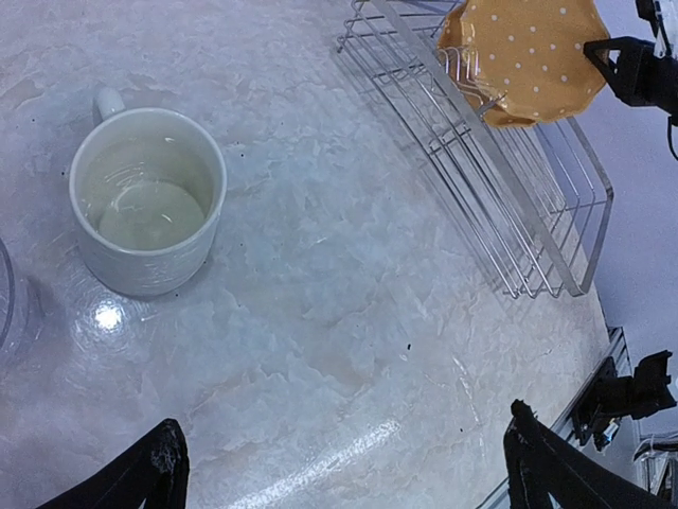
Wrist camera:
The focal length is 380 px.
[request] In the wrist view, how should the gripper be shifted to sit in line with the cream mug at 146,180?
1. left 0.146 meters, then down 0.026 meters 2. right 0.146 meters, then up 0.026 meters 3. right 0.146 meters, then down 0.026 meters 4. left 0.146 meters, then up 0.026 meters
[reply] 4. left 0.146 meters, then up 0.026 meters
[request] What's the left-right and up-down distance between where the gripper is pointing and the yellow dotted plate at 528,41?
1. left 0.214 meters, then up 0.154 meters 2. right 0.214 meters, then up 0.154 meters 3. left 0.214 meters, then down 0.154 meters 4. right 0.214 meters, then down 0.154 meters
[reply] 2. right 0.214 meters, then up 0.154 meters
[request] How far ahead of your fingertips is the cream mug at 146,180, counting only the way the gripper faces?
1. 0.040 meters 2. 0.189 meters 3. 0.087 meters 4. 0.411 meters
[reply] 2. 0.189 meters
